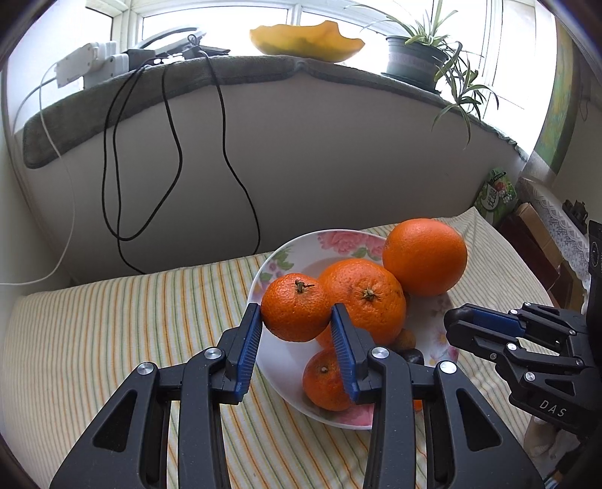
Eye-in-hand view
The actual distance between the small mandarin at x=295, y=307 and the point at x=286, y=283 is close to 1.4 cm.
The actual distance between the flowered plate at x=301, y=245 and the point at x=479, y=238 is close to 32.3 cm.
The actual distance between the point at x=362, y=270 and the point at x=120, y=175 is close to 31.7 cm.
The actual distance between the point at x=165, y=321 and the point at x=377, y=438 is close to 18.5 cm.
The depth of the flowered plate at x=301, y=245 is 21.1 cm.
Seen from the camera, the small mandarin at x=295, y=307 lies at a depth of 10.5 cm.
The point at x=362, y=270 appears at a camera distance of 15.1 cm.
